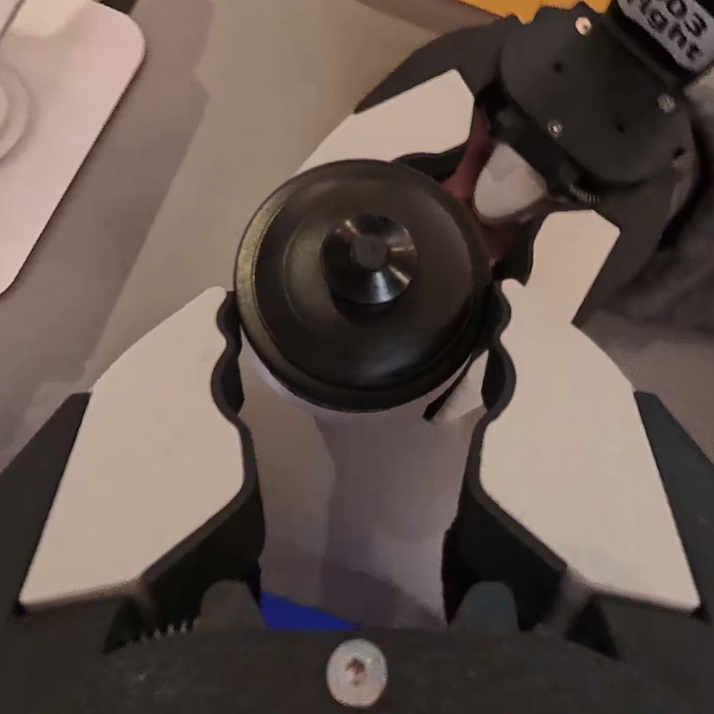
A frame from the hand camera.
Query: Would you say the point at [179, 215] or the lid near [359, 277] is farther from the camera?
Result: The point at [179, 215].
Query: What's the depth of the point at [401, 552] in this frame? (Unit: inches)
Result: Around 12.4 in.
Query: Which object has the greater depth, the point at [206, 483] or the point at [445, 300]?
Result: The point at [445, 300].
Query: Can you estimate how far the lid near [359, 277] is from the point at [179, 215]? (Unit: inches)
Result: Around 10.4 in.
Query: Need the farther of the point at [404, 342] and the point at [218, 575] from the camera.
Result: The point at [404, 342].
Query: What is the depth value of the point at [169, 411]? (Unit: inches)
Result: Around 3.4 in.
